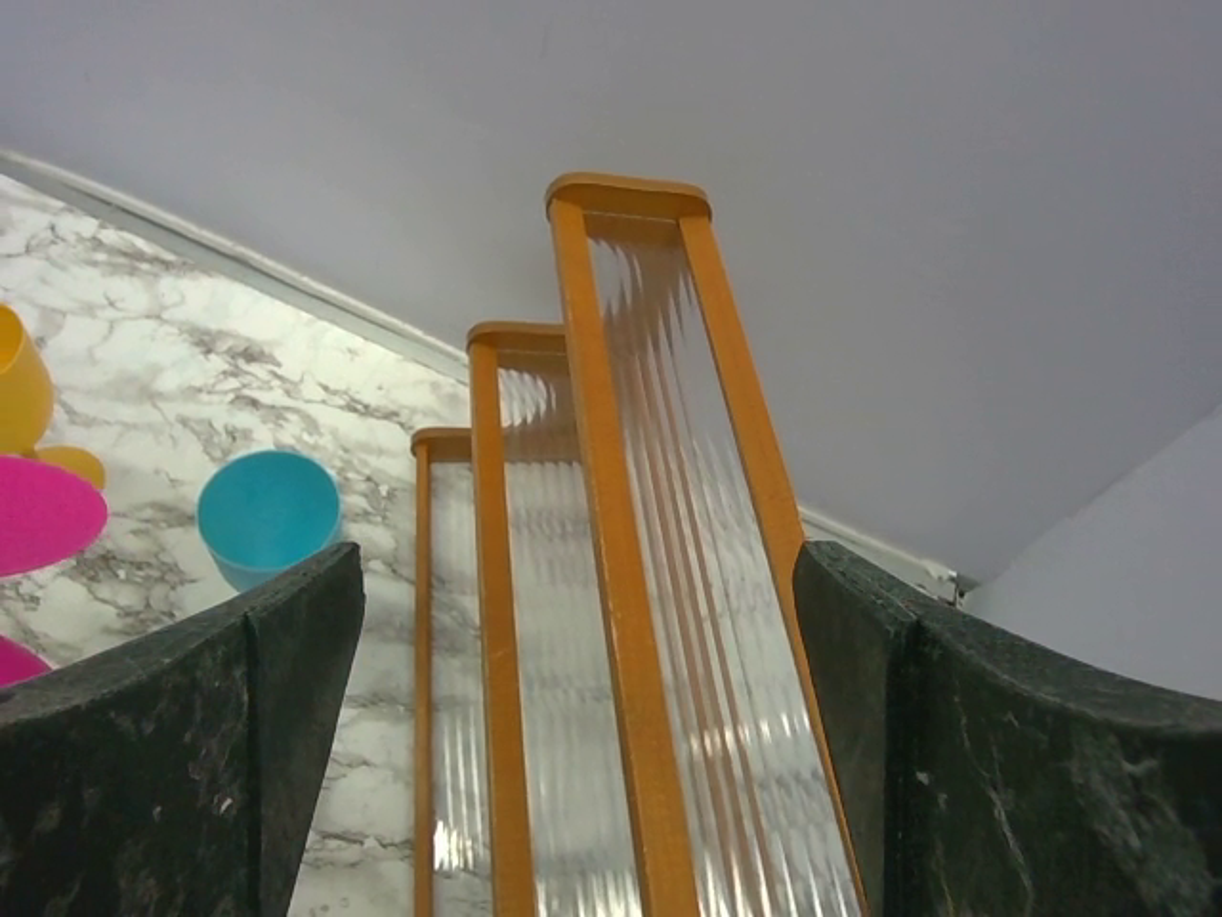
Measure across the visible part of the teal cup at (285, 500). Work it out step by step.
Physical size ≈ 8.1 cm
Opposite edges: (207, 543), (331, 476)
Size in pixels = √((331 − 207)² + (543 − 476)²) = 141 px
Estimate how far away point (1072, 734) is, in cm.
6.3
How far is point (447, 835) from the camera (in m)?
0.52
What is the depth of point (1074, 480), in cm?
62.5
